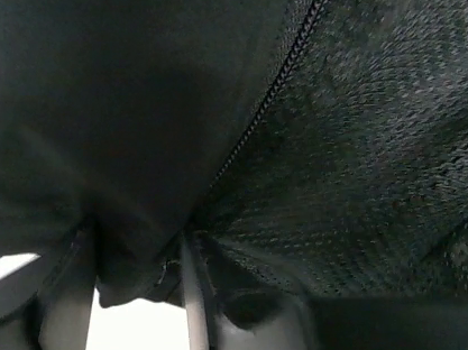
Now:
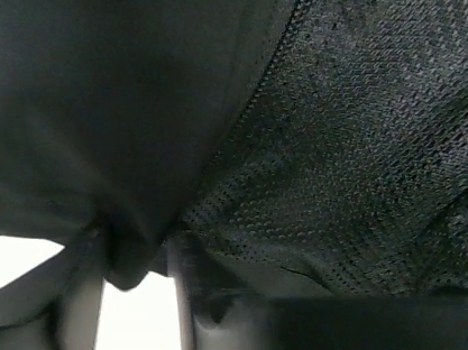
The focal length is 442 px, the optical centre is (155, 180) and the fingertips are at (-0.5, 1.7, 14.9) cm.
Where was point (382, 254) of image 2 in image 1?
[376, 278]
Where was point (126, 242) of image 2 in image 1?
[113, 255]
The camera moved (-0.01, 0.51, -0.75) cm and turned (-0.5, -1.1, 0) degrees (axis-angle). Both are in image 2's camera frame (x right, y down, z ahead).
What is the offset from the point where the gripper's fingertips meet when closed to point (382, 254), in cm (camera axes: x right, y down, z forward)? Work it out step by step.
Same point in image 1: (376, 278)
Lens distortion: small
Corrected for the turn = (376, 278) rotated by (0.5, 1.1, 0) degrees = (386, 275)
Parallax in y = 275 - 254 = 21 px
Pixels from centre = 275 - 180 = 95 px
Depth = (focal length · move down - pixels from centre · move ahead) / parallax = (442 · 0.51 - 95 · (-0.75)) / 21 = (225.42 - (-71.25)) / 21 = 296.67 / 21 = 14.1 cm
Right of the camera = (x - centre x) · depth / focal length = (382 - 155) · 14.1 / 442 = 7.2 cm
Down from the camera = (y - centre y) · depth / focal length = (254 - 180) · 14.1 / 442 = 2.4 cm
Offset = (right, down, depth) - fingertips = (7.2, 2.4, 14.1) - (-0.5, 1.7, 14.9) = (7.7, 0.7, -0.8) cm
Between the fingers? no
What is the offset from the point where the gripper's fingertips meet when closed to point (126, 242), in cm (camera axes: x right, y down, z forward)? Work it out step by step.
Same point in image 1: (113, 255)
Lens distortion: small
Corrected for the turn = (113, 255) rotated by (0.5, 1.1, 0) degrees = (122, 251)
Parallax in y = 251 - 242 = 9 px, too small to triangulate
Depth by eye ≈ 14.5 cm
Right of the camera = (x - centre x) · depth / focal length = (126 - 155) · 14.5 / 442 = -1.0 cm
Down from the camera = (y - centre y) · depth / focal length = (242 - 180) · 14.5 / 442 = 2.0 cm
Offset = (right, down, depth) - fingertips = (-1.0, 2.0, 14.5) - (-0.5, 1.7, 14.9) = (-0.5, 0.3, -0.4) cm
Between the fingers? yes
